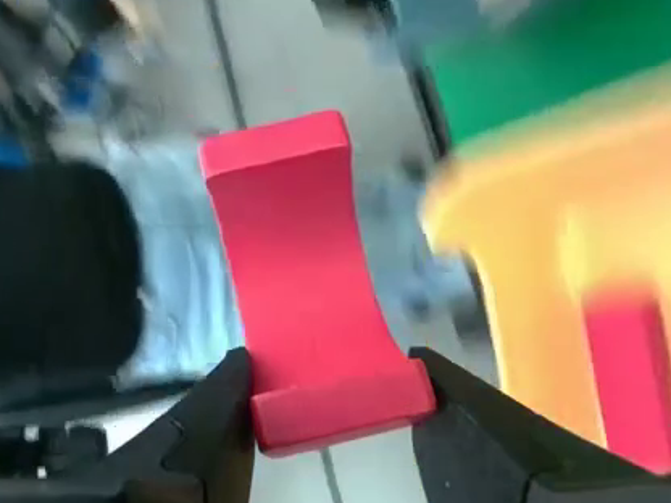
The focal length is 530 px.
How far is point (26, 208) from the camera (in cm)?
48.8
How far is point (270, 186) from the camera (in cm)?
10.5
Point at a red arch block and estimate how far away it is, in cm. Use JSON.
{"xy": [341, 389], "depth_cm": 8.7}
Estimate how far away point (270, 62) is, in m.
1.91
